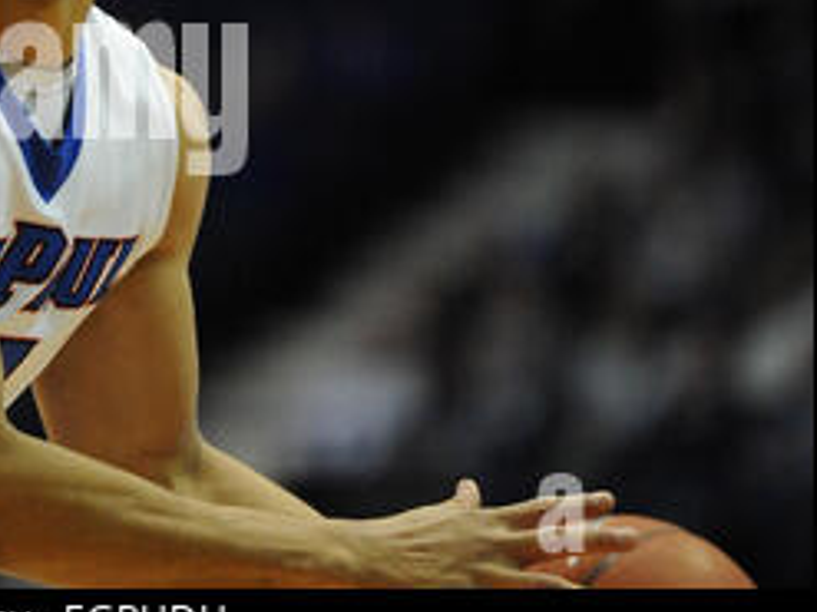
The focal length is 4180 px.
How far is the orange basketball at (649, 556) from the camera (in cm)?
707.4
